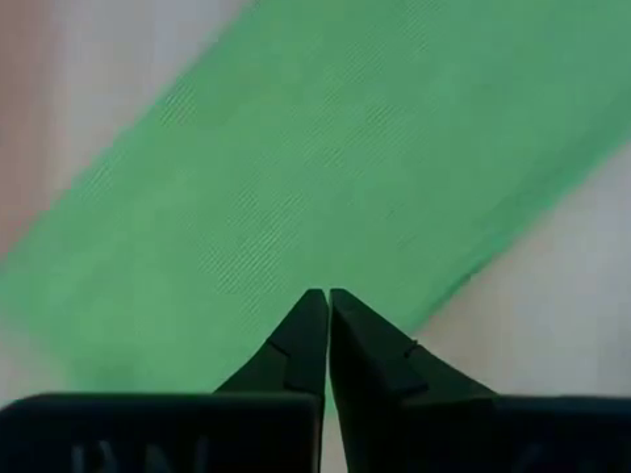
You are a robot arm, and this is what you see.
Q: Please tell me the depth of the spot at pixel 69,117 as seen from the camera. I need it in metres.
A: I'd estimate 0.20 metres.
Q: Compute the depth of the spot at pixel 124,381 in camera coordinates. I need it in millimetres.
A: Depth: 184 millimetres.
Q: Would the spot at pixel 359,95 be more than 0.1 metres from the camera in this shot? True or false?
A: true
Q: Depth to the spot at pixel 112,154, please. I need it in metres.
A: It's 0.20 metres away.
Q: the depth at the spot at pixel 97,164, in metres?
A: It's 0.20 metres away.
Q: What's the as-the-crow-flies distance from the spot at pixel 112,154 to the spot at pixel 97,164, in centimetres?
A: Approximately 1 centimetre.
